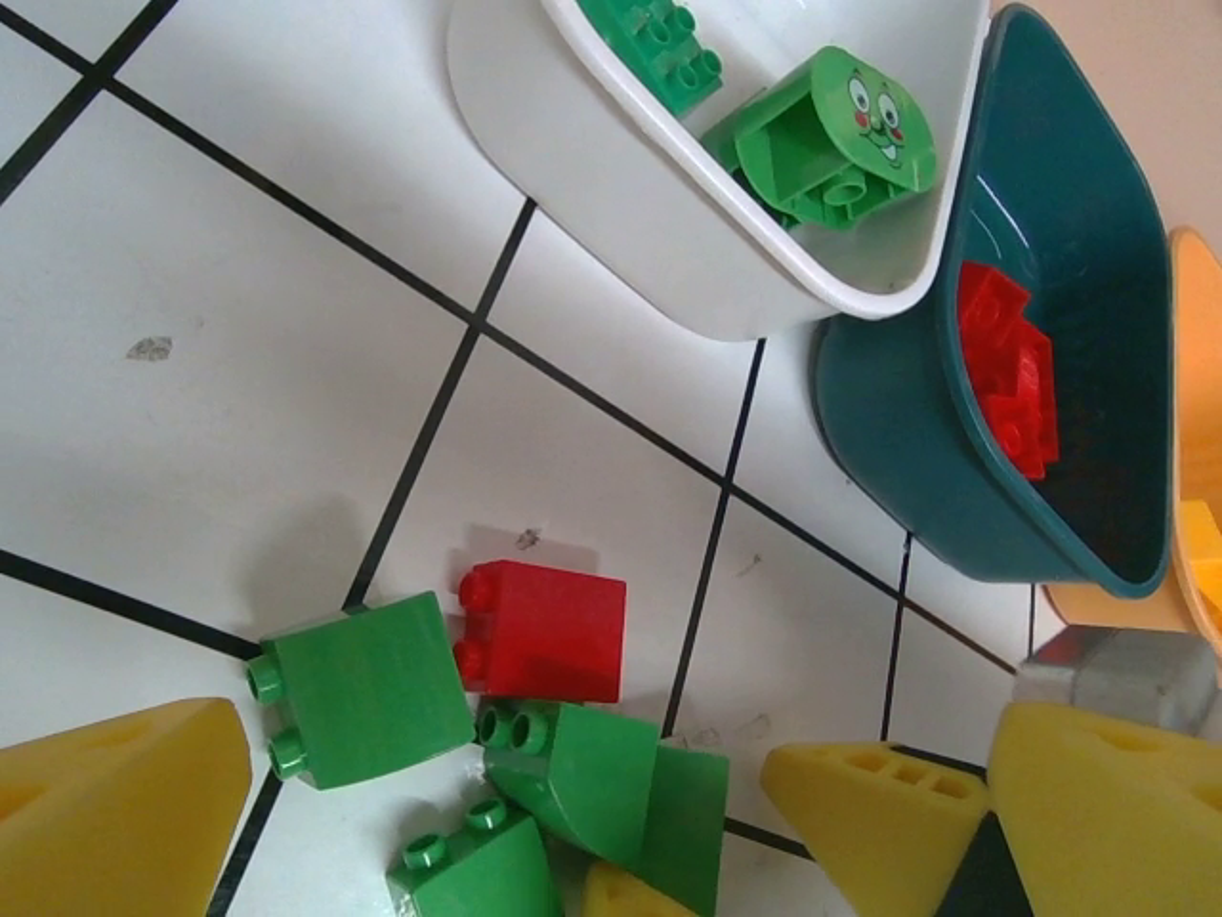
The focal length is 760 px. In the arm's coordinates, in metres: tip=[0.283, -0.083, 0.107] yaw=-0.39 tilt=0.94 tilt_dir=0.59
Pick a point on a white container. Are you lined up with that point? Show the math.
White container: at (558, 113)
Going straight down, the gripper lands at: (400, 715)
Gap right in the image ≈ 0.024 m
Gap up in the image ≈ 0.143 m
Image right, in the arm's axes = (cos(yaw), sin(yaw)) = (cos(-0.39), sin(-0.39)) = (0.925, -0.380)
Image up, in the arm's axes = (-sin(yaw), cos(yaw)) = (0.380, 0.925)
Move = gap right * image right + gap up * image up = 0.024 * (0.925, -0.380) + 0.143 * (0.380, 0.925) = (0.077, 0.123) m
Goal = tip + move = (0.283, -0.083) + (0.077, 0.123) = (0.360, 0.040) m
Distance to move = sqrt(0.077^2 + 0.123^2) = 0.145 m
Lined up (within 0.02 m)? 0.145 >= 0.02, so no
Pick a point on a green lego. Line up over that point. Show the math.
Green lego: at (367, 688)
Going straight down, the gripper lands at: (400, 715)
Gap right in the image ≈ -0.006 m
Gap up in the image ≈ 0.005 m
Image right, in the arm's axes = (cos(yaw), sin(yaw)) = (cos(-0.39), sin(-0.39)) = (0.925, -0.380)
Image up, in the arm's axes = (-sin(yaw), cos(yaw)) = (0.380, 0.925)
Move = gap right * image right + gap up * image up = -0.006 * (0.925, -0.380) + 0.005 * (0.380, 0.925) = (-0.004, 0.007) m
Goal = tip + move = (0.283, -0.083) + (-0.004, 0.007) = (0.279, -0.076) m
Distance to move = sqrt((-0.004)^2 + 0.007^2) = 0.008 m
Lined up already (within 0.02 m)? 0.008 < 0.02, so yes
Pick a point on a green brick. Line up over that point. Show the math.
Green brick: at (485, 870)
Going straight down, the gripper lands at: (400, 715)
Gap right in the image ≈ 0.027 m
Gap up in the image ≈ -0.033 m
Image right, in the arm's axes = (cos(yaw), sin(yaw)) = (cos(-0.39), sin(-0.39)) = (0.925, -0.380)
Image up, in the arm's axes = (-sin(yaw), cos(yaw)) = (0.380, 0.925)
Move = gap right * image right + gap up * image up = 0.027 * (0.925, -0.380) + (-0.033) * (0.380, 0.925) = (0.012, -0.041) m
Goal = tip + move = (0.283, -0.083) + (0.012, -0.041) = (0.295, -0.124) m
Distance to move = sqrt(0.012^2 + (-0.041)^2) = 0.043 m
Lined up already (within 0.02 m)? 0.043 >= 0.02, so no
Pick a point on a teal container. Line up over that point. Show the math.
Teal container: at (1054, 201)
Going straight down, the gripper lands at: (400, 715)
Gap right in the image ≈ 0.333 m
Gap up in the image ≈ 0.247 m
Image right, in the arm's axes = (cos(yaw), sin(yaw)) = (cos(-0.39), sin(-0.39)) = (0.925, -0.380)
Image up, in the arm's axes = (-sin(yaw), cos(yaw)) = (0.380, 0.925)
Move = gap right * image right + gap up * image up = 0.333 * (0.925, -0.380) + 0.247 * (0.380, 0.925) = (0.402, 0.102) m
Goal = tip + move = (0.283, -0.083) + (0.402, 0.102) = (0.685, 0.019) m
Distance to move = sqrt(0.402^2 + 0.102^2) = 0.415 m
Lined up already (within 0.02 m)? 0.415 >= 0.02, so no
